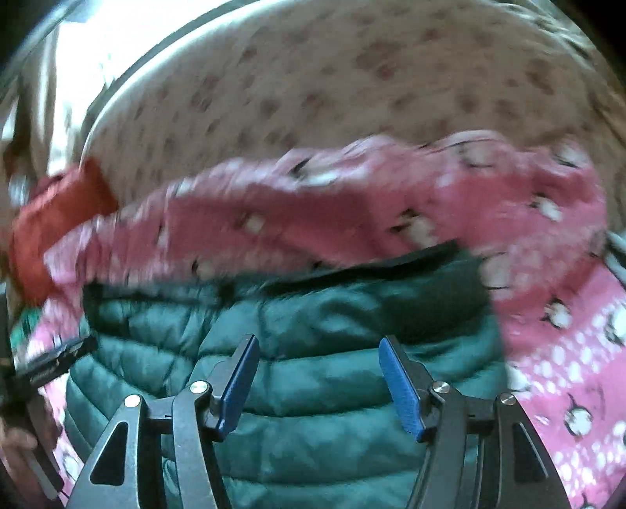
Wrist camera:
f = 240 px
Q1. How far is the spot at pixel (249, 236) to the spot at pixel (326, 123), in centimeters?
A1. 17.0 centimeters

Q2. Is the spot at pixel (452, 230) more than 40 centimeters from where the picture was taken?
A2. Nope

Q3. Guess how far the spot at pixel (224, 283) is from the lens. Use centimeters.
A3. 31.4 centimeters

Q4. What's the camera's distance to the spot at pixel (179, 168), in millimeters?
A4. 323 millimeters

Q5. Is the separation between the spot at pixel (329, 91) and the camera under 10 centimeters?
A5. Nope

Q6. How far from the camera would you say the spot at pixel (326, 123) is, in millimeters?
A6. 246 millimeters

